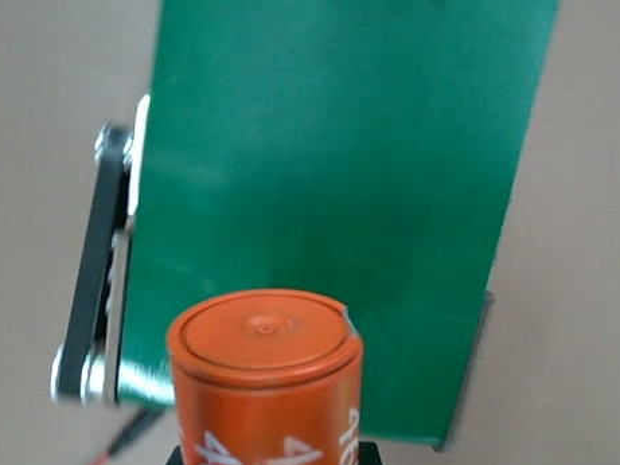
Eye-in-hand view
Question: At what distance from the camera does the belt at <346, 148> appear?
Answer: About 8.2 inches.

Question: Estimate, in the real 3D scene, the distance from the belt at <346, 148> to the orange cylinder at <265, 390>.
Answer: About 4.8 inches.

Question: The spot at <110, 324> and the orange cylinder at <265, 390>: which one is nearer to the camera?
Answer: The orange cylinder at <265, 390>.

